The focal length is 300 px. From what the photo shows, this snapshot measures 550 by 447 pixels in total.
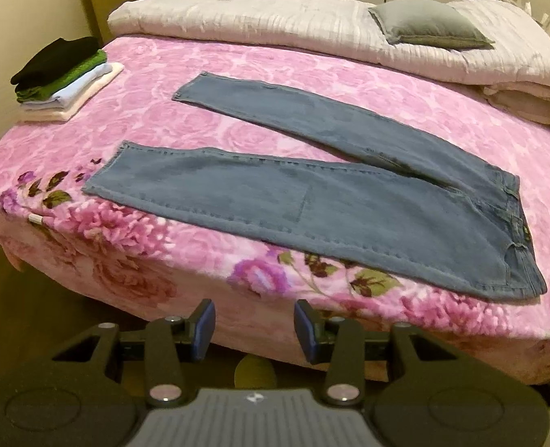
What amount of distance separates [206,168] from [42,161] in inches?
17.50

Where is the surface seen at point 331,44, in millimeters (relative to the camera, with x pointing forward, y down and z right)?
(869, -596, 196)

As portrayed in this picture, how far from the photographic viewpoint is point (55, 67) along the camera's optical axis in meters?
0.598

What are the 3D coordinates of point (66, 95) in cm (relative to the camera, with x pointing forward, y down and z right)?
(63.6, -36.4, -57.0)

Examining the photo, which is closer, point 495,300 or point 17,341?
point 495,300

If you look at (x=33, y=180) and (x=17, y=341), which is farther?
(x=17, y=341)

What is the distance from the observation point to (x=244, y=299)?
47.4 centimetres

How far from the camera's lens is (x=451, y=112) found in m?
0.775

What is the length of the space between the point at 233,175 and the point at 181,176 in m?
0.100

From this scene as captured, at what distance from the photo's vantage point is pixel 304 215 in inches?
20.02

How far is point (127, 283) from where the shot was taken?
0.567 meters

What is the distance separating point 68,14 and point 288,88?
1.885 meters

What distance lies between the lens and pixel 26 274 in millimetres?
992

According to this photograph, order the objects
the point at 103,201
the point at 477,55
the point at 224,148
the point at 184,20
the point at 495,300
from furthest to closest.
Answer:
1. the point at 184,20
2. the point at 477,55
3. the point at 224,148
4. the point at 103,201
5. the point at 495,300

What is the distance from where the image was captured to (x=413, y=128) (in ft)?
2.287

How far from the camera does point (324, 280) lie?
44.6 centimetres

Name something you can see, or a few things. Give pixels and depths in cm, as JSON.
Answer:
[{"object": "pink flowered blanket", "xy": [220, 83], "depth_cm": 77.5}, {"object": "folded pale quilt", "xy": [281, 22], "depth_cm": 87.2}, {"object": "grey pillow", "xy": [427, 28], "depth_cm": 78.9}]

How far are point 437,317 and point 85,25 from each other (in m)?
2.543
